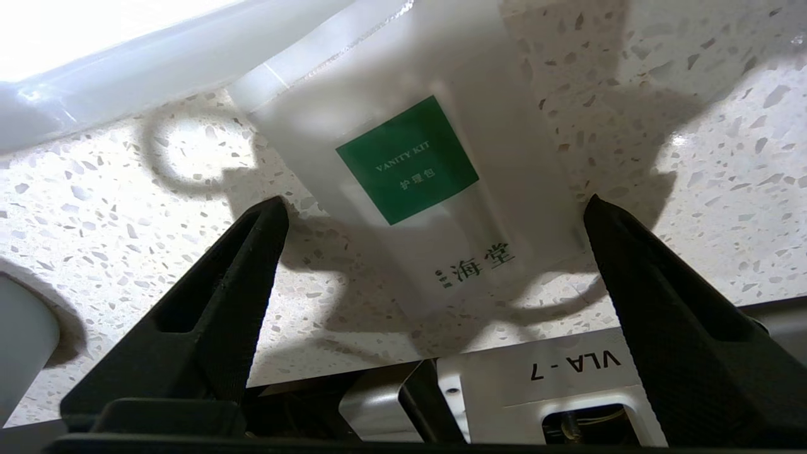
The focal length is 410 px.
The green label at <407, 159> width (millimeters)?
It's about 31 millimetres across.
